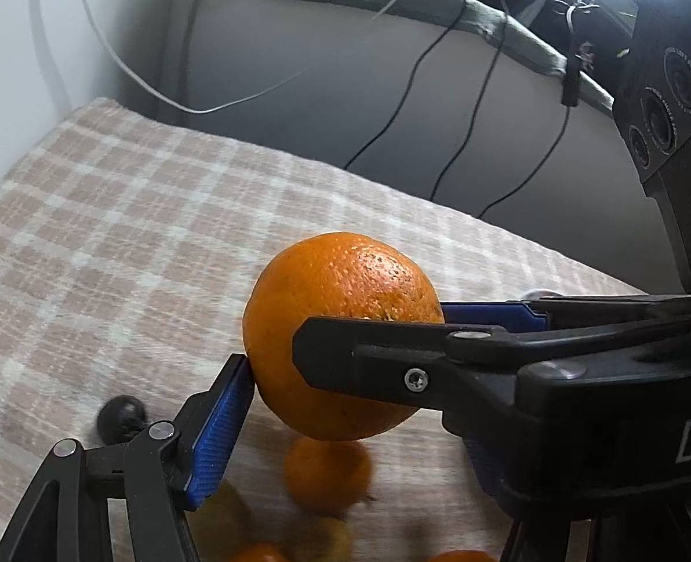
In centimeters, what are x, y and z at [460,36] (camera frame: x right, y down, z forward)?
(12.8, -27.0, 31.2)

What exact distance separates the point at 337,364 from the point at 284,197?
0.195 meters

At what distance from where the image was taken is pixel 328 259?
0.109m

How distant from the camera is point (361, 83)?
1.205 ft

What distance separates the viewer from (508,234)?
35.2 cm

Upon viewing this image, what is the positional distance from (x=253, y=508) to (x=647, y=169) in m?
0.208

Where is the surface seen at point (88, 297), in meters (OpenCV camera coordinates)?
(-0.136, 0.010, 0.153)

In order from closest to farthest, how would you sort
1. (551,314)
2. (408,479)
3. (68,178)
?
(551,314) → (408,479) → (68,178)

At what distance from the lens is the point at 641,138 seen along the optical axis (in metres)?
0.089

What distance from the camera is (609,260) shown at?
0.537 metres

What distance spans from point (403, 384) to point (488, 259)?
0.861 feet

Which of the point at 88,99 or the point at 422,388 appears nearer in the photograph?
the point at 422,388

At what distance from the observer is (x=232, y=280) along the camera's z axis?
19.7cm

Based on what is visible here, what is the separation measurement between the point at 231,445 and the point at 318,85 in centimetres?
39.5

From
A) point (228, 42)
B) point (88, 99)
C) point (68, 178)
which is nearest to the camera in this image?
point (68, 178)

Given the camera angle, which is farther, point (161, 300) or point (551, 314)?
point (161, 300)

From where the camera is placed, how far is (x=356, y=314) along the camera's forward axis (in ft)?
0.327

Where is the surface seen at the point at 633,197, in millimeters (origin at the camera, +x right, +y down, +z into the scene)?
(472, -131, 431)

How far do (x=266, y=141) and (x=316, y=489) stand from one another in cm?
41.6

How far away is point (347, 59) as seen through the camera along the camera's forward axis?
347 millimetres

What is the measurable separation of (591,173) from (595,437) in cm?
53.1

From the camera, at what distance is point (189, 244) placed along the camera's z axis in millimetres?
200
